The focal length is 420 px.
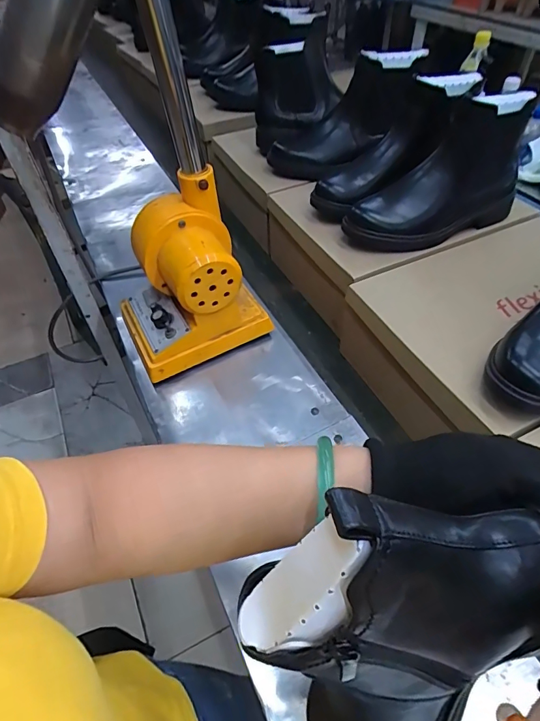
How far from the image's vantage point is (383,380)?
53.6 cm

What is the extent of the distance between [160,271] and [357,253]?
0.888ft

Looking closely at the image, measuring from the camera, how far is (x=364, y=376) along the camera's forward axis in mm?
578

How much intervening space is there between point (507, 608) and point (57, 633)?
0.747 ft

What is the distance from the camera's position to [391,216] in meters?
0.557

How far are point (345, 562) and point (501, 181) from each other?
23.08 inches

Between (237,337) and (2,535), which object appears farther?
(237,337)

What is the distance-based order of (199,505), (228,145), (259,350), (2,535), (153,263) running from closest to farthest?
(2,535)
(199,505)
(153,263)
(259,350)
(228,145)

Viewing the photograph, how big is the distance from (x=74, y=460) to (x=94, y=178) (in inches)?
37.62

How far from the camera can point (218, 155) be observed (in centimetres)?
86.9

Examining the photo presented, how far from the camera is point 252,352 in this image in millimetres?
628

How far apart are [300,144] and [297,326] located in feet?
1.072

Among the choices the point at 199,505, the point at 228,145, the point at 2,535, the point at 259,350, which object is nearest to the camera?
the point at 2,535

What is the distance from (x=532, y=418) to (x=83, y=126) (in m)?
1.230

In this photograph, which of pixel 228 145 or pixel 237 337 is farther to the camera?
pixel 228 145

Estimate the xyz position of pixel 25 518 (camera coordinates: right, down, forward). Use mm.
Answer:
(-128, 83, 222)

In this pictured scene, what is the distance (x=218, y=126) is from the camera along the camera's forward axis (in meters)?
0.918

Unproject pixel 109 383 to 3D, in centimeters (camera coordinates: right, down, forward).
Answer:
(-60.9, 8.7, 160.2)

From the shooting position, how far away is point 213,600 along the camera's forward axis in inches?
43.17

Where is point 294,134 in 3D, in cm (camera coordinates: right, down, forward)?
(4.2, -39.3, 73.0)

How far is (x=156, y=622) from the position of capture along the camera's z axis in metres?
1.075

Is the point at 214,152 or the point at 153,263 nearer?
the point at 153,263

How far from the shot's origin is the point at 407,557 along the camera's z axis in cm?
17.7
